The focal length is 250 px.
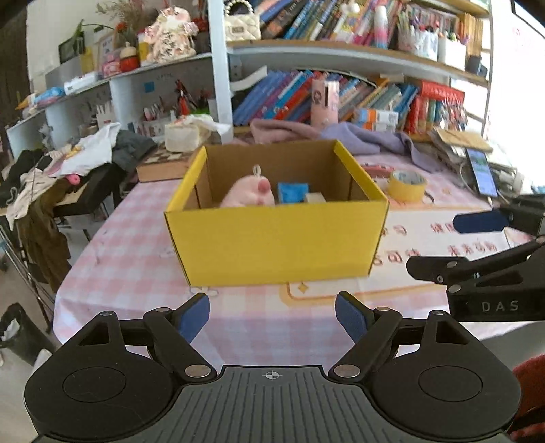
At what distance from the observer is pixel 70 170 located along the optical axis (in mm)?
563

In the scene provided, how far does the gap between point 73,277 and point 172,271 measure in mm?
195

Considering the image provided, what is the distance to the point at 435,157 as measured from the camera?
0.697 m

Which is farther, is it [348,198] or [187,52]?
[187,52]

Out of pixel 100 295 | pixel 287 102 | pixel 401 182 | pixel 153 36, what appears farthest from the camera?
pixel 287 102

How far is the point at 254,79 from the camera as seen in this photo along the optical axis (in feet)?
2.154

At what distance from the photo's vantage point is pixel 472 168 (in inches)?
20.28

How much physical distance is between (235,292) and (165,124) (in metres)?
0.787

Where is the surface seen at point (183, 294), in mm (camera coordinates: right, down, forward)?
(-117, 76, 308)

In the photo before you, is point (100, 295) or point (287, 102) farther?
point (287, 102)

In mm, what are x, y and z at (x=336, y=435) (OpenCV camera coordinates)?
(13, 40, 38)

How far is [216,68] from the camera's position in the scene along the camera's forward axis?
1.948 ft

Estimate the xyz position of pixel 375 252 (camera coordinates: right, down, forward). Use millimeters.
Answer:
(125, 21, 297)

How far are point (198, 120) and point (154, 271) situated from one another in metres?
0.380

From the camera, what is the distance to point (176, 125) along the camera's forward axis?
54.3 cm

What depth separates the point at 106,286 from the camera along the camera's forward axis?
0.314 meters

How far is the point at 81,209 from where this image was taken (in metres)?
0.527

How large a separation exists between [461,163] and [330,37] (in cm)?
54.1

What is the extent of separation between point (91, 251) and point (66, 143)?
2.845 ft

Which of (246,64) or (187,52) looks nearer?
(187,52)

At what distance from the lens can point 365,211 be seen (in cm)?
25.6

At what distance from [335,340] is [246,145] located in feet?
1.097

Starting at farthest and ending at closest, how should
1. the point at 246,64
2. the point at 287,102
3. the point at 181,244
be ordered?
1. the point at 246,64
2. the point at 287,102
3. the point at 181,244
